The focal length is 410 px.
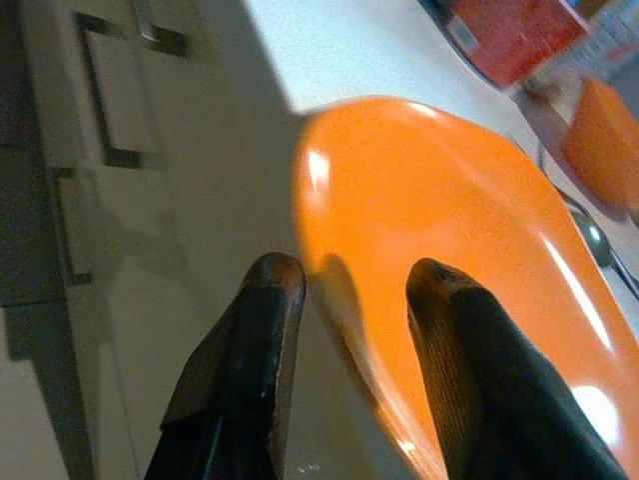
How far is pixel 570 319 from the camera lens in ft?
0.739

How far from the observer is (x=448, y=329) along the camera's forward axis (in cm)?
7.4

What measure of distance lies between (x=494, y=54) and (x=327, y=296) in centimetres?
36.9

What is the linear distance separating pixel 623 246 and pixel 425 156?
0.320m

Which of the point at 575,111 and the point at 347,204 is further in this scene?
the point at 575,111

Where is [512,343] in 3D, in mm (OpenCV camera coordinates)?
(31, 17, 66)

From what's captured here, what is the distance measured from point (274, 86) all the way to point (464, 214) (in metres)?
0.117

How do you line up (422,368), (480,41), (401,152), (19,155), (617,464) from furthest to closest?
(19,155), (480,41), (401,152), (422,368), (617,464)

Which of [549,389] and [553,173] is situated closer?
[549,389]

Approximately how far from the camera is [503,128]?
35.7 cm

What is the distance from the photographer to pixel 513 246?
23.1 centimetres

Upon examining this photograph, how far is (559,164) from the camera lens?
415 millimetres

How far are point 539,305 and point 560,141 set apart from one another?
0.326 m

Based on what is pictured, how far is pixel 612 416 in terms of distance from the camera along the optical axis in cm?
19.7

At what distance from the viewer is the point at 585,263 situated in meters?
0.242

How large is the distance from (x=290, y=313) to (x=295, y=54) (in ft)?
0.536

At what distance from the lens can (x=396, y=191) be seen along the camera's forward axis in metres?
0.185

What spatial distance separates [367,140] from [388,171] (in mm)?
17

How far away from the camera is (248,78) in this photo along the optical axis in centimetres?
20.6

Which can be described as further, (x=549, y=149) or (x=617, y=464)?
(x=549, y=149)

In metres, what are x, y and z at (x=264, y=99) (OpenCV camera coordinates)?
(-0.029, -0.067, 0.194)

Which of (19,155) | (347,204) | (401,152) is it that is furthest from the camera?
(19,155)

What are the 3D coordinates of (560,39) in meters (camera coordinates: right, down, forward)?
(0.210, -0.177, 0.358)
